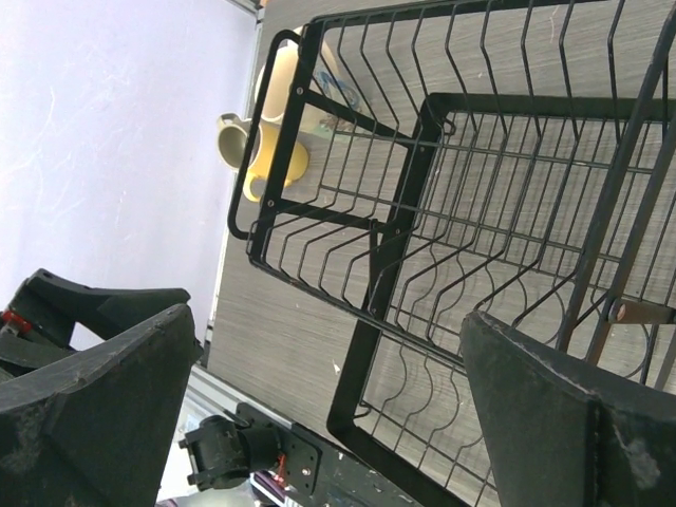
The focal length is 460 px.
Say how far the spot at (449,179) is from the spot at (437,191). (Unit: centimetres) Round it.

The distance is about 2 cm.

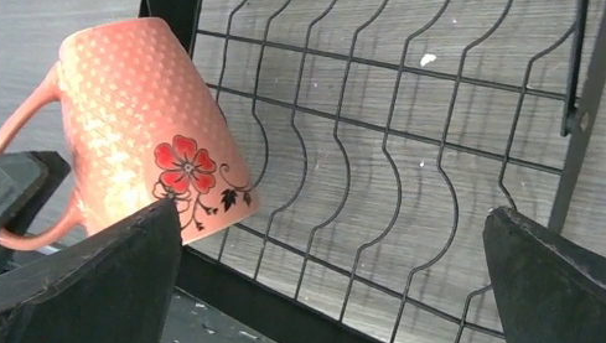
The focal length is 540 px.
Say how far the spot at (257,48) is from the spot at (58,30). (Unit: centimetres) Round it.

The distance is about 29 cm.

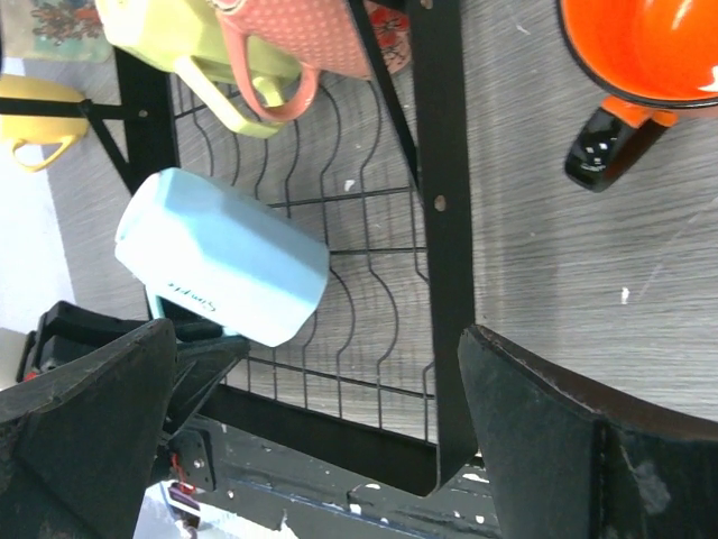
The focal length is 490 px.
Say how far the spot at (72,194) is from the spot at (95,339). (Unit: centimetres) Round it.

The distance is about 47 cm.

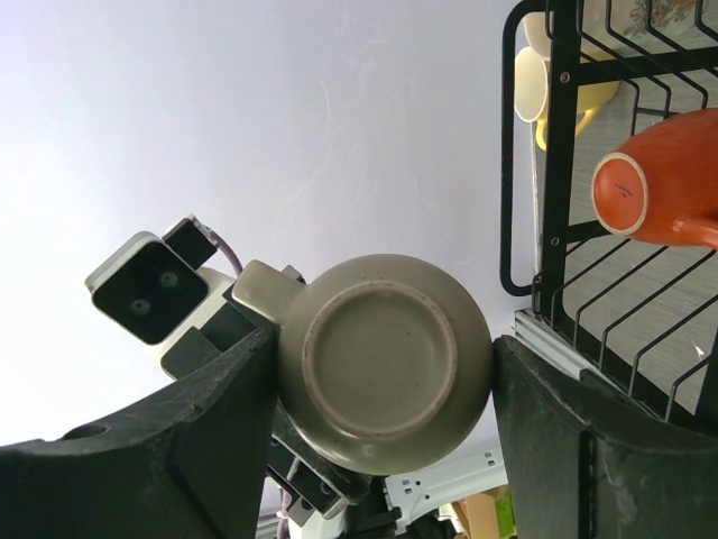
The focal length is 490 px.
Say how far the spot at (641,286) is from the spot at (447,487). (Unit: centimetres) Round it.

The distance is about 33 cm.

